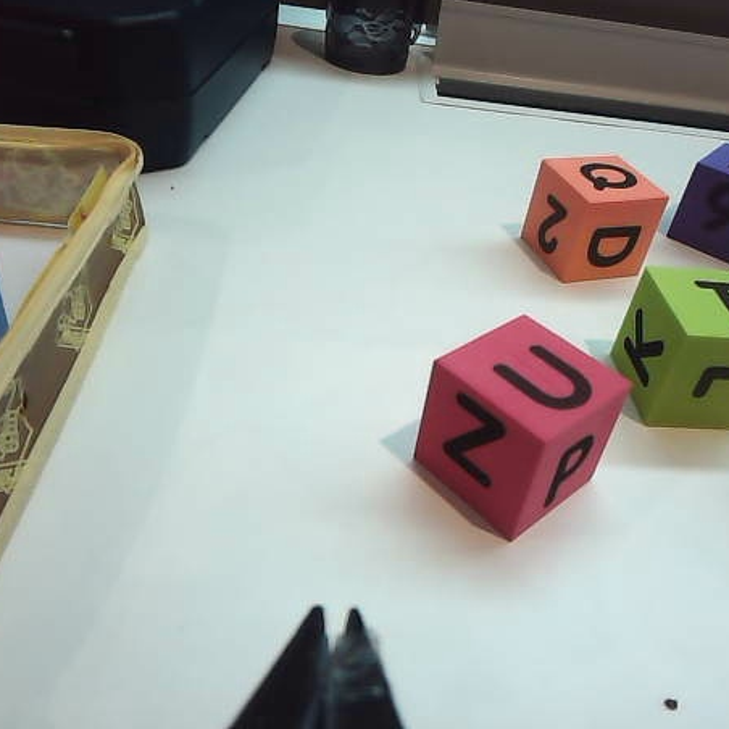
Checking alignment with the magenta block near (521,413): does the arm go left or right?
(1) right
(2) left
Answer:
(1)
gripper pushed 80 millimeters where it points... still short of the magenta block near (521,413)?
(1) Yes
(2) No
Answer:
(1)
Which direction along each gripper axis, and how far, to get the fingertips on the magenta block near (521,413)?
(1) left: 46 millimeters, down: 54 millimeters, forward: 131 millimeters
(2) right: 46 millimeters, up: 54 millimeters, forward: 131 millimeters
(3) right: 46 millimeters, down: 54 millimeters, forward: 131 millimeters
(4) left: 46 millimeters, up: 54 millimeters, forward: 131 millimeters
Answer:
(3)
